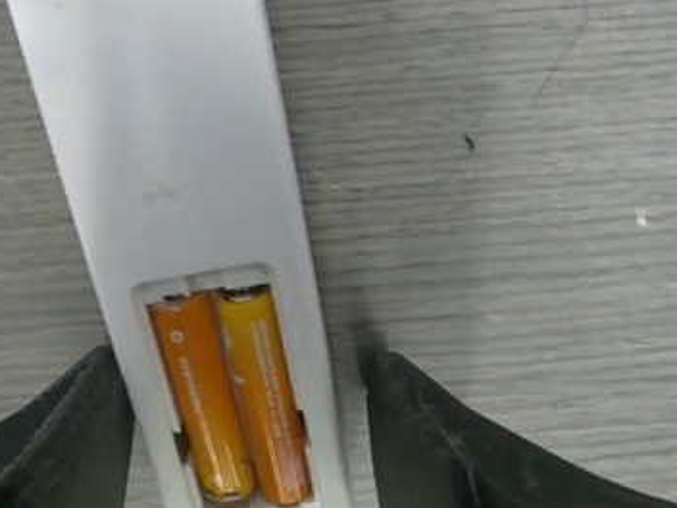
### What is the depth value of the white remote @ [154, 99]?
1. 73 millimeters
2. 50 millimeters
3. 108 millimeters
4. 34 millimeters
3.

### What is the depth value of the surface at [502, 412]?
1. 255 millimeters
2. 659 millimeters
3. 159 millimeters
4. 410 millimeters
3.

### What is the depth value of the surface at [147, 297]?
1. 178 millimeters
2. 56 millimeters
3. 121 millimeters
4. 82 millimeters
3.

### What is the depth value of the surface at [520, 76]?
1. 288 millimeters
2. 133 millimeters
2.

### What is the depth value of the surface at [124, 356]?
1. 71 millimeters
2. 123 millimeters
2.

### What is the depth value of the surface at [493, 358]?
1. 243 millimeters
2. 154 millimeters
2.

